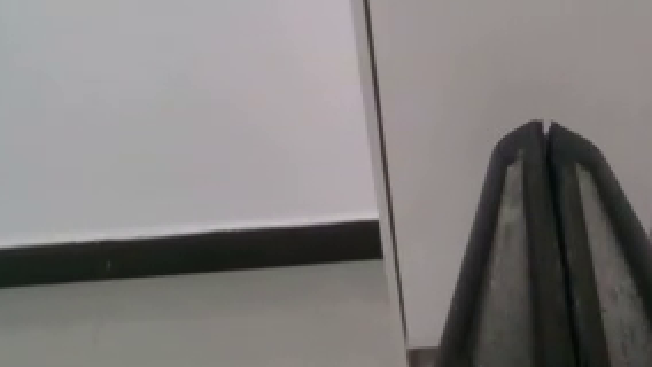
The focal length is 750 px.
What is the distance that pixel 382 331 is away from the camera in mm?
916

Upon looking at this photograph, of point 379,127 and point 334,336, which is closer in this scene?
point 379,127

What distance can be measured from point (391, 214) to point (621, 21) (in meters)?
0.231

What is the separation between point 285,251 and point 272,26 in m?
0.314

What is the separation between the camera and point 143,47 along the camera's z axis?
32.64 inches

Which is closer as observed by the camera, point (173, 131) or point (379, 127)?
point (379, 127)

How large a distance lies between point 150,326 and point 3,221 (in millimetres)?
214

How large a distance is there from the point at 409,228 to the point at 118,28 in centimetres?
39.2

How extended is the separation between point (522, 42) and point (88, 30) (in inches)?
19.31

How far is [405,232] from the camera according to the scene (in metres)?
0.616

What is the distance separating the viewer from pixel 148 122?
892mm

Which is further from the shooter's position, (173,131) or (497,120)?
(173,131)

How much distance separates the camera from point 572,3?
480 mm

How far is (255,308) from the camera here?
0.975 meters

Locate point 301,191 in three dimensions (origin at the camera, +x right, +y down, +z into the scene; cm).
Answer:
(-2.5, 1.0, 94.7)

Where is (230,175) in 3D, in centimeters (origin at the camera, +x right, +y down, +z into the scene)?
(-10.7, -1.0, 93.6)

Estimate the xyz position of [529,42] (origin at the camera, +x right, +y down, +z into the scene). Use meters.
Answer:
(0.139, -0.097, 0.500)

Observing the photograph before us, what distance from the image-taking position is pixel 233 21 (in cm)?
80.3

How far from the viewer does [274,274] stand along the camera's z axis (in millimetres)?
1011

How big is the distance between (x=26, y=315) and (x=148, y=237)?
0.587 ft

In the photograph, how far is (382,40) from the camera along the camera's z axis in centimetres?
49.9
